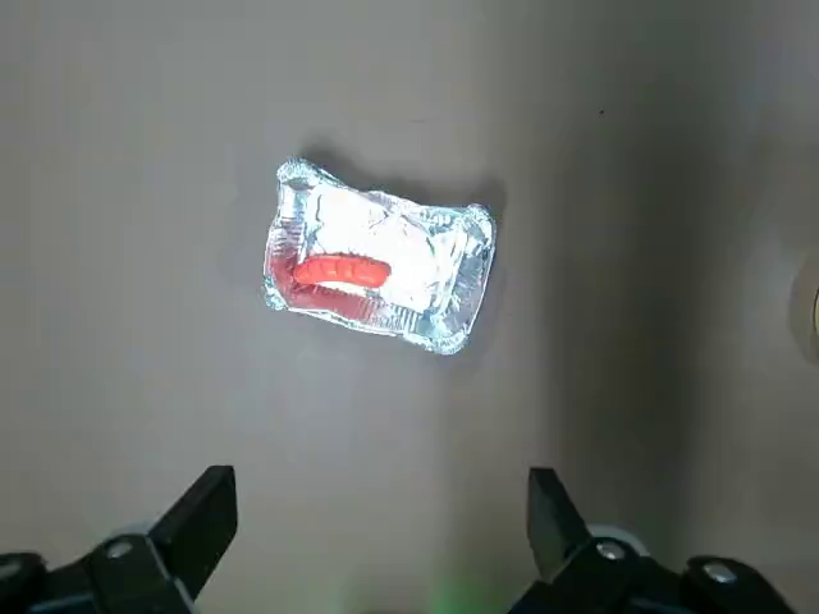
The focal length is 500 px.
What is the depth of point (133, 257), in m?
0.554
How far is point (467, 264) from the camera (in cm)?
50.1
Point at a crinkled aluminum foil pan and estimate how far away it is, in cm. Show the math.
Pixel: (422, 301)
Opposite edges: (269, 230), (485, 286)
Span in pixels = √((485 - 269)² + (286 - 230)²) = 223 px
Real span ≈ 22.7 cm
Distance = focal length × real span / span in pixels = 500 × 22.7 / 223 = 50.9 cm
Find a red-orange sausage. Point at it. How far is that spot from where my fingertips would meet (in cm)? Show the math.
Where the fingertips would meet: pixel (385, 475), depth ≈ 15.6 cm
Red-orange sausage: pixel (339, 270), depth ≈ 53.1 cm
Forward = object depth - fingertip depth = 53.1 - 15.6 = 37.5 cm
Right of the fingertips ≈ -6.8 cm
Down from the fingertips ≈ -9.7 cm
Total distance = √(forward² + right² + down²) = √(37.5² + (-6.8)² + (-9.7)²) = 39.3 cm
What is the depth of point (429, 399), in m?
0.586
